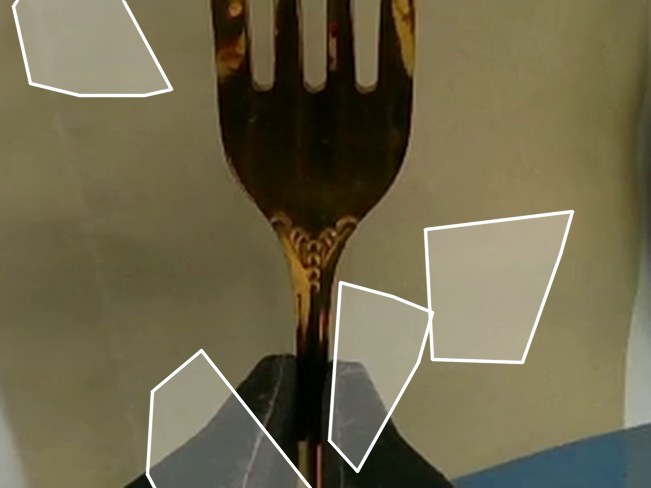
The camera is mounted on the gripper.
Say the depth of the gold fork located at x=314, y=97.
4.8 inches
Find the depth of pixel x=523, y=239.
8.0 inches
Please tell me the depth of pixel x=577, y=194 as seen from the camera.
8.0 inches
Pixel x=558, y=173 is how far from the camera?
7.8 inches
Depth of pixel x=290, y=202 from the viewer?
5.1 inches
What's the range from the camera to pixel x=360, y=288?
7.7 inches
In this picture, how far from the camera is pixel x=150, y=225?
6.8 inches
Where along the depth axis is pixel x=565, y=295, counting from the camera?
8.4 inches
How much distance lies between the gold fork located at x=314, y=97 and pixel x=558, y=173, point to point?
3.6 inches
